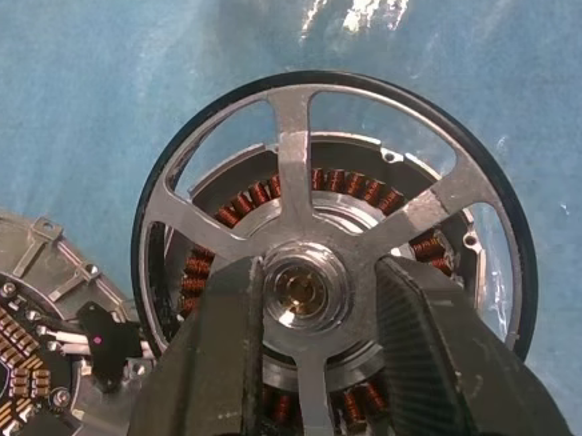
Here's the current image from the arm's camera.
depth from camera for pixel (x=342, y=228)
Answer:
Somewhere near 10.4 cm.
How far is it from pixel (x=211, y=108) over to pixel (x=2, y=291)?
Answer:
About 7.6 cm, straight-line.
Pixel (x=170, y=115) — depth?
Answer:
Maybe 21.7 cm.
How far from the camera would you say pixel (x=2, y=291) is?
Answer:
Estimated at 12.9 cm.
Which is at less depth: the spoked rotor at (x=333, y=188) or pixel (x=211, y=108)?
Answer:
Pixel (x=211, y=108), it seems.
